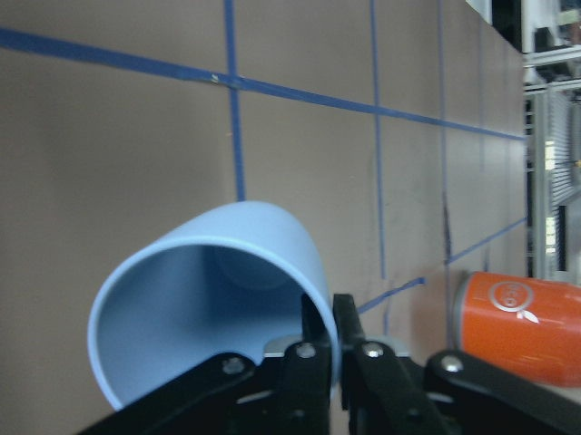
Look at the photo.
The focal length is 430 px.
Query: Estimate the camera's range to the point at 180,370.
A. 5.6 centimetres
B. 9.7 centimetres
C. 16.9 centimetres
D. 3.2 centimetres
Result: C
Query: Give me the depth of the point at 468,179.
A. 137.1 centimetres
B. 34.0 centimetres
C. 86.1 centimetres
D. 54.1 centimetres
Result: C
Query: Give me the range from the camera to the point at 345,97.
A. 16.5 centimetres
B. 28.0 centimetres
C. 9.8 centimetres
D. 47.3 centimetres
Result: D
